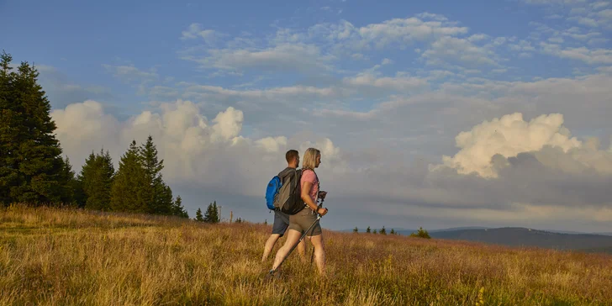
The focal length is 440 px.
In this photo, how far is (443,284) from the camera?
24.2ft

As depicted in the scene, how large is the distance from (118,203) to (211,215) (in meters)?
22.2

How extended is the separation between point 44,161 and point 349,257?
21.2 m

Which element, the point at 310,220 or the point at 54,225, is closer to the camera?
the point at 310,220

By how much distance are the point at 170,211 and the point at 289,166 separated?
4337 cm

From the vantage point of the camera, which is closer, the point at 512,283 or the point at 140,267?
the point at 140,267

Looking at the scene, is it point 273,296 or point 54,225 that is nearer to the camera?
point 273,296

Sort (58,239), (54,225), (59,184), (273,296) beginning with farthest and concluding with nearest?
(59,184) > (54,225) > (58,239) > (273,296)

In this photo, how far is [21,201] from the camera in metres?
23.7

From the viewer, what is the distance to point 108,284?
5.09m

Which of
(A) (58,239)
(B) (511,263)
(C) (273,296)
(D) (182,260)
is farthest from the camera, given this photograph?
(B) (511,263)

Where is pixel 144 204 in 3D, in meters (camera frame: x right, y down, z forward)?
(-15.34, 4.90, 41.78)

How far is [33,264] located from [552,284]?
9.28m

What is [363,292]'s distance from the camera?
556 cm

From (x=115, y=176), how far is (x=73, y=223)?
3943 cm

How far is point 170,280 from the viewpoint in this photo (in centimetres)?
539

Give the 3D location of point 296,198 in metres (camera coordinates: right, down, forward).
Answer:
(-0.14, 0.67, 6.48)

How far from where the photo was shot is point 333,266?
7516 mm

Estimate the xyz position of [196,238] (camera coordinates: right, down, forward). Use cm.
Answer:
(-307, 239, 1235)

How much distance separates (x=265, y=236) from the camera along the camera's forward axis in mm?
13766

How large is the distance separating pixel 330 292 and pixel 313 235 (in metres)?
1.00

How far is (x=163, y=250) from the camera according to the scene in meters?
8.37

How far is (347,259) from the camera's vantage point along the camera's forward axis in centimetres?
894
